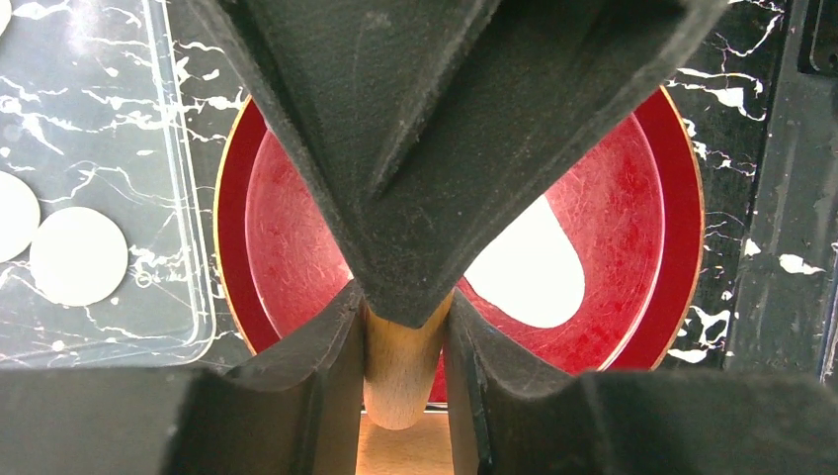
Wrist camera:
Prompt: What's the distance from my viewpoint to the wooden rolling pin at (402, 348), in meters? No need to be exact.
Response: 0.11 m, roughly.

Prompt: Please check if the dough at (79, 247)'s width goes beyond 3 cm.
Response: yep

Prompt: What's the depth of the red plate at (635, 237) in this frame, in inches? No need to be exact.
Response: Around 11 in.

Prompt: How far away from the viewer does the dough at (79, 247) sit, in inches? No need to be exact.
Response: About 11 in.

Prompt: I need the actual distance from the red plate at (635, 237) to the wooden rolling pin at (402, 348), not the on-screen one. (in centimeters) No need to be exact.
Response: Around 23 cm.

